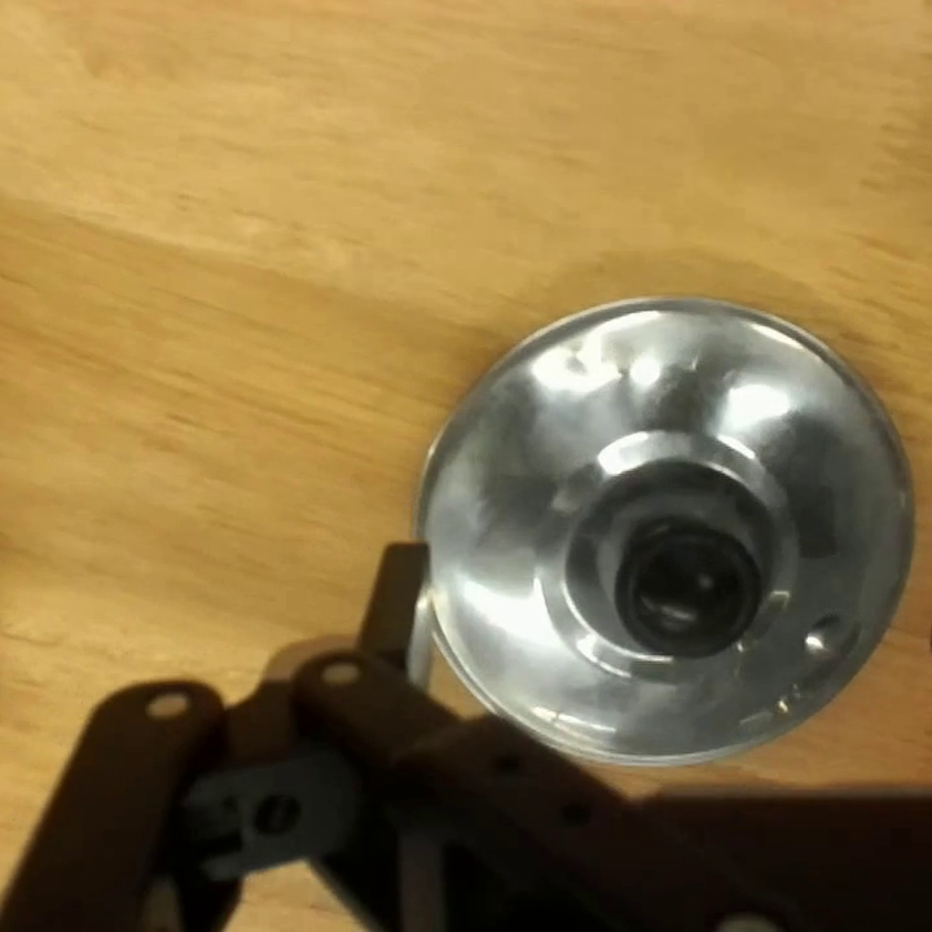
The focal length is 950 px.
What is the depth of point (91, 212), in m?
0.17
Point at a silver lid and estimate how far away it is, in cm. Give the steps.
Location: (664, 515)
Endpoints: (417, 530), (911, 530)
Apparent size = 911 - 417 = 494 px
Actual size: about 9.1 cm
Depth = focal length * actual size / apparent size = 950 * 9.1 / 494 = 17.5 cm
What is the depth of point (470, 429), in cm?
17.1
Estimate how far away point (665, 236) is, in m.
0.17
